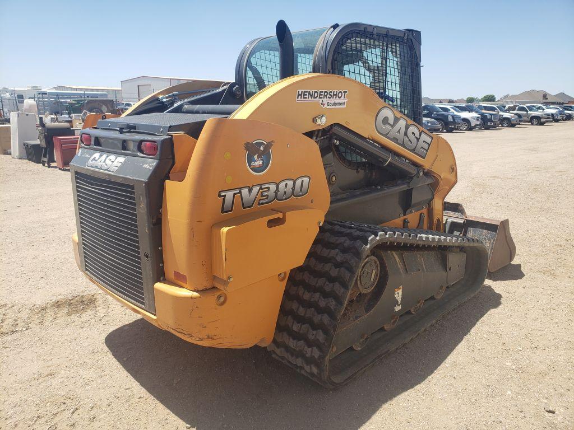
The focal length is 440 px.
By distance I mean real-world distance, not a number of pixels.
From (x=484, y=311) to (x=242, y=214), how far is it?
299 cm

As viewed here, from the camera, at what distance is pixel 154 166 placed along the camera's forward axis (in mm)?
2482

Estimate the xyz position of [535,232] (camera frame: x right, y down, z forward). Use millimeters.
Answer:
(3782, 269, 6746)

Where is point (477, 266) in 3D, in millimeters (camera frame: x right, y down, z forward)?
(2031, 546, 4719)

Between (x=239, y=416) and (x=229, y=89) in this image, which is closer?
(x=239, y=416)

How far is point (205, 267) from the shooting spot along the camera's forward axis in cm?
245

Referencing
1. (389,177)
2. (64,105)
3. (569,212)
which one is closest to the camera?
(389,177)

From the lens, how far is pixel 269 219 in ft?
8.49

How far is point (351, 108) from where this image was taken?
3367 millimetres

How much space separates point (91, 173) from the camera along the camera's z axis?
291 centimetres

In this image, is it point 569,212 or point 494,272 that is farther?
point 569,212

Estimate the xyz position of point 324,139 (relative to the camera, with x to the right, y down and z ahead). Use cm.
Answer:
(29, -58, 341)

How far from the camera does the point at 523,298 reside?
461cm

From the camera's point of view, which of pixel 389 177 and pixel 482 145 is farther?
pixel 482 145

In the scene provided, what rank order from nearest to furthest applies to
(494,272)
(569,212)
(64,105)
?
(494,272) < (569,212) < (64,105)

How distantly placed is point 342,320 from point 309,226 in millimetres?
808

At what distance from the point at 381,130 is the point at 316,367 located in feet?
6.46

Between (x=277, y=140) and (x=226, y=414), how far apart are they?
5.82 ft

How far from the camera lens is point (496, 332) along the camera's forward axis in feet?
12.9

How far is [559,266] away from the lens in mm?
5398

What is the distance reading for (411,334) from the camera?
3.62m

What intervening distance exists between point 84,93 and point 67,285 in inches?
1596

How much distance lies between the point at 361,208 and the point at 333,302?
1.30m
